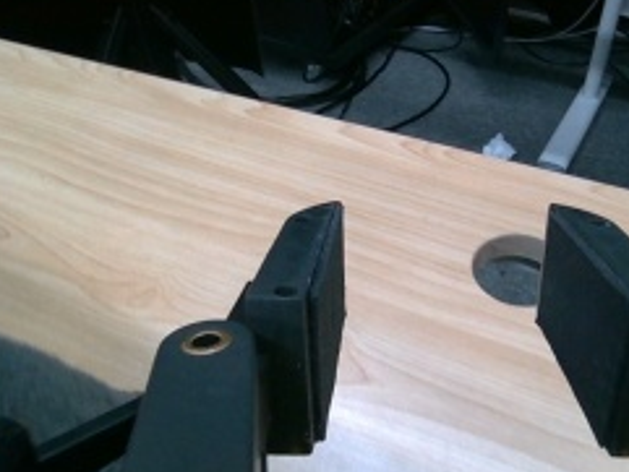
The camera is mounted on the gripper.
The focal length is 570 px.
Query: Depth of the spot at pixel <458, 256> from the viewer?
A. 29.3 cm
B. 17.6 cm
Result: A.
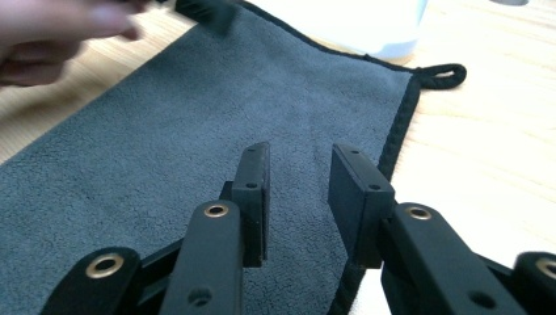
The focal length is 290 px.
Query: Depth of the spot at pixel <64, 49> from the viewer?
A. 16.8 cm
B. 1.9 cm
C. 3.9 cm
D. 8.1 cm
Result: A.
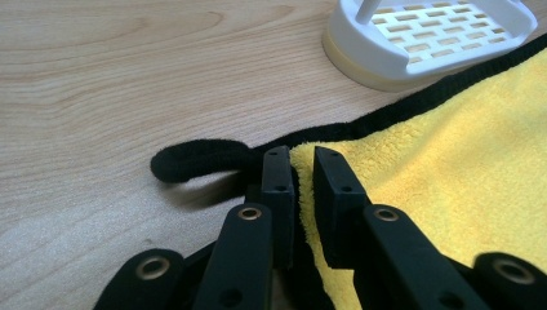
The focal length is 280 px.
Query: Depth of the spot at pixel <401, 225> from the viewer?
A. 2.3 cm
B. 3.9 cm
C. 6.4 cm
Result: C.
